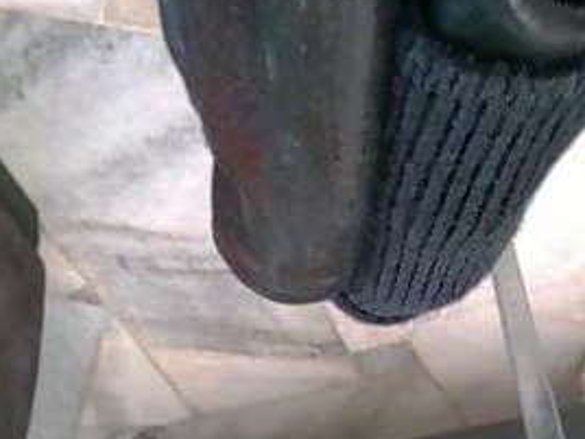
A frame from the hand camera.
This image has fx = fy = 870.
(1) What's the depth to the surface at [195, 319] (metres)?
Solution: around 1.136 metres
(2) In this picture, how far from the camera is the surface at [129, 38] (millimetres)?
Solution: around 888 millimetres
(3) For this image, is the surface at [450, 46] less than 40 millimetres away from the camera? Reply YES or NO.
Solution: NO
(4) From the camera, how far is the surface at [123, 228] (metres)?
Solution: around 1.038 metres
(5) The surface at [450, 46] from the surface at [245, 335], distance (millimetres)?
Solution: around 1090 millimetres
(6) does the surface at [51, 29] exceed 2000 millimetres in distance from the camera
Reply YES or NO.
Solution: NO
